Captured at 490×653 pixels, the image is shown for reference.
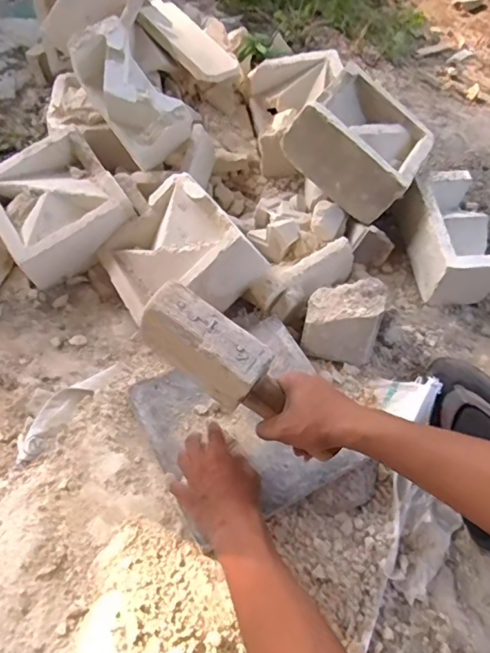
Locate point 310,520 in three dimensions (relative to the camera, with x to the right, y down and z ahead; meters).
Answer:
(0.082, 0.243, 0.624)

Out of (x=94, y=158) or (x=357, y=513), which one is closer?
(x=357, y=513)

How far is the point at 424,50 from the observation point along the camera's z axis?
1.567m

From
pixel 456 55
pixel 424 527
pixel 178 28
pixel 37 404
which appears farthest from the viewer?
pixel 456 55

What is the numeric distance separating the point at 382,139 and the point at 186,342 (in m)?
0.538

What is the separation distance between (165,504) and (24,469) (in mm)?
214

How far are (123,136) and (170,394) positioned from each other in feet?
1.558

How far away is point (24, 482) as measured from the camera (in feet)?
2.193

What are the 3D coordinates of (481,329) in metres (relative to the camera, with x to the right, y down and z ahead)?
(0.382, 0.007, 0.830)

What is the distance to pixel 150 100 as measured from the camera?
2.728ft

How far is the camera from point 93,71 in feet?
2.802

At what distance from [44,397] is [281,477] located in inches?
14.18

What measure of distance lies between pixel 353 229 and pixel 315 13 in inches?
26.76

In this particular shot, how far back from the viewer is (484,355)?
0.807 metres

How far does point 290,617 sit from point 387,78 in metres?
1.108

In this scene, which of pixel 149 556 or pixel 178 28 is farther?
pixel 178 28

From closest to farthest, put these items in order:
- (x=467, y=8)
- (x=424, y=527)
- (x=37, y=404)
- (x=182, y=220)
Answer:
(x=424, y=527) < (x=37, y=404) < (x=182, y=220) < (x=467, y=8)

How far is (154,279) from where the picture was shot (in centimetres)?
80.3

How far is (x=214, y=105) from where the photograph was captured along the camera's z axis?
1069 mm

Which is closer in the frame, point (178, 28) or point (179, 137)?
point (179, 137)

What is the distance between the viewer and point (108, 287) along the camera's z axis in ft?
2.813

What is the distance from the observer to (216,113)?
107.7cm

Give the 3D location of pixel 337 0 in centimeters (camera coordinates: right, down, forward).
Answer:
(21.9, -76.6, 126.9)
